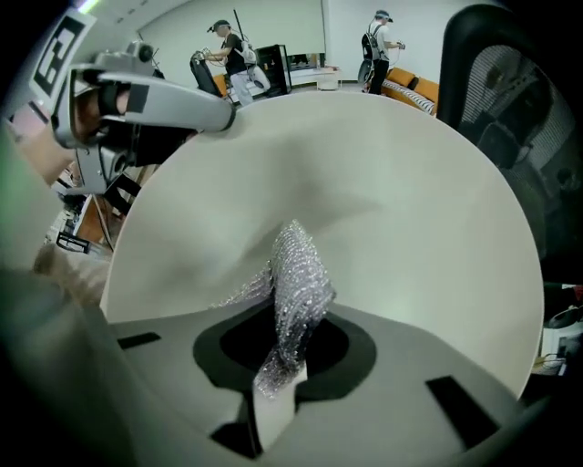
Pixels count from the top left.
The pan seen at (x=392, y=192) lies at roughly 114 mm from the camera.
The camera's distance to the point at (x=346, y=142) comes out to 111 mm.
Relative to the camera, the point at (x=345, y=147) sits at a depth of 112 mm.
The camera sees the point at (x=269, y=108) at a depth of 98 mm.
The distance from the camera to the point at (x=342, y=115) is 102 mm.
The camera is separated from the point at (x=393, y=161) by 109 mm.
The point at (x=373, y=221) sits 119 mm from the camera.
